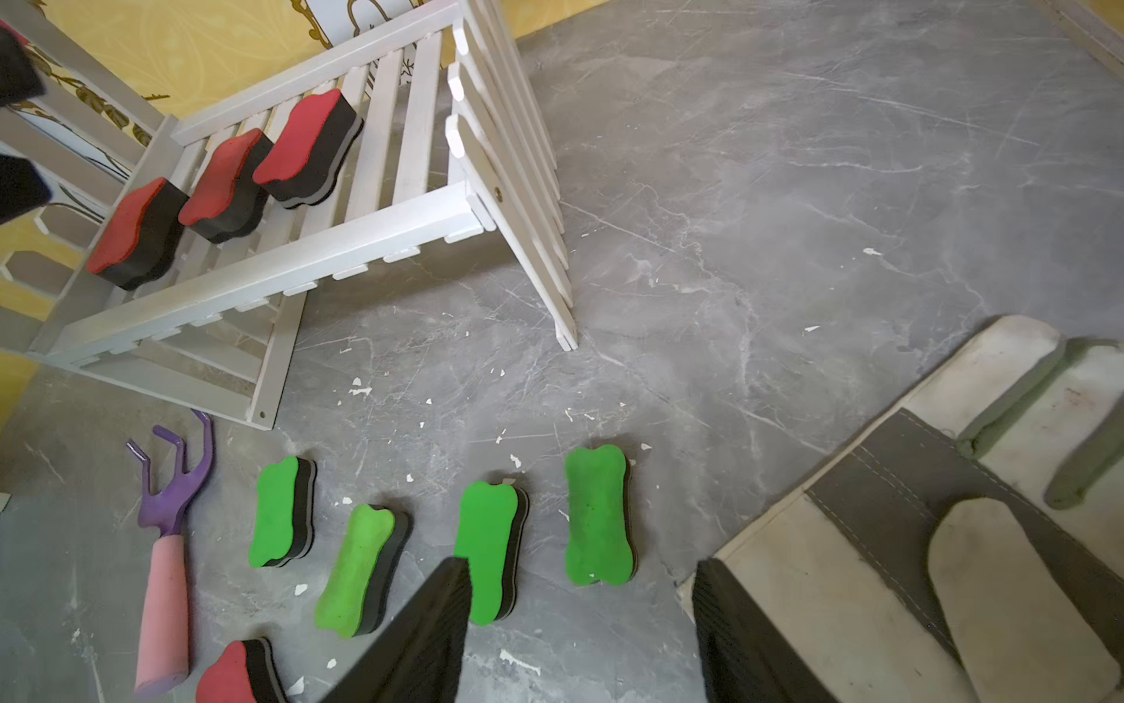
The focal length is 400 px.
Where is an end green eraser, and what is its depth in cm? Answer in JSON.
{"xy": [283, 525], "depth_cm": 28.6}
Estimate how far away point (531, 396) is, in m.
0.29
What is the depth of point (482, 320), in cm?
33.6
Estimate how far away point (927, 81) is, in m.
0.31
